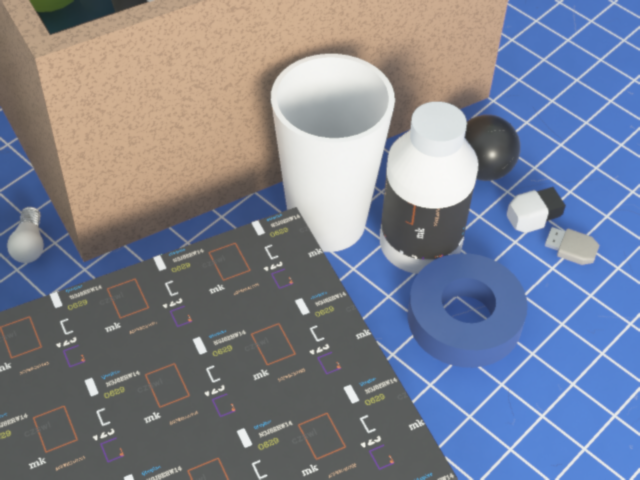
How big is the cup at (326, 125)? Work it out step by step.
Real size ≈ 9.9 cm
Opposite edges: (304, 218), (343, 55)
Size in pixels = √((343 - 304)² + (218 - 55)²) = 168 px
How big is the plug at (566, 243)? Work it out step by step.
Real size ≈ 3.0 cm
Opposite edges: (548, 237), (595, 254)
Size in pixels = √((595 - 548)² + (254 - 237)²) = 50 px
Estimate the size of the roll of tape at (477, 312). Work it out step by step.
Real size ≈ 6.7 cm
Opposite edges: (409, 301), (524, 320)
Size in pixels = √((524 - 409)² + (320 - 301)²) = 117 px
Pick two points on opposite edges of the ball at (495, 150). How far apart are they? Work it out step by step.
Real size ≈ 4.1 cm
Opposite edges: (485, 114), (503, 176)
Size in pixels = √((503 - 485)² + (176 - 114)²) = 65 px
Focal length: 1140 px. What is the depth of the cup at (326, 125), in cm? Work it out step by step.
Depth = focal length × real size / size in pixels = 1140 × 9.9 / 168 = 67.2 cm
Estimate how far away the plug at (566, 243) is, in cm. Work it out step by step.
Depth = focal length × real size / size in pixels = 1140 × 3.0 / 50 = 68.4 cm
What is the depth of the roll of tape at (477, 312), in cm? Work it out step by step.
Depth = focal length × real size / size in pixels = 1140 × 6.7 / 117 = 65.3 cm
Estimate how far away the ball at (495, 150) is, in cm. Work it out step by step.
Depth = focal length × real size / size in pixels = 1140 × 4.1 / 65 = 71.9 cm
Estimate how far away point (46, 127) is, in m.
0.621
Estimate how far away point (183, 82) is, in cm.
62.9
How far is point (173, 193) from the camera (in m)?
0.695
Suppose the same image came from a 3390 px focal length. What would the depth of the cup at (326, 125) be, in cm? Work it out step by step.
Depth = focal length × real size / size in pixels = 3390 × 9.9 / 168 = 199.8 cm
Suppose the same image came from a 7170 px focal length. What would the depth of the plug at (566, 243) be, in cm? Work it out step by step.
Depth = focal length × real size / size in pixels = 7170 × 3.0 / 50 = 430.2 cm
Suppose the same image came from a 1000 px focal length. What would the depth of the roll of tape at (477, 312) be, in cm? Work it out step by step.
Depth = focal length × real size / size in pixels = 1000 × 6.7 / 117 = 57.3 cm
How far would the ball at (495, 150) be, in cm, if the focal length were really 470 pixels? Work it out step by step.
Depth = focal length × real size / size in pixels = 470 × 4.1 / 65 = 29.6 cm
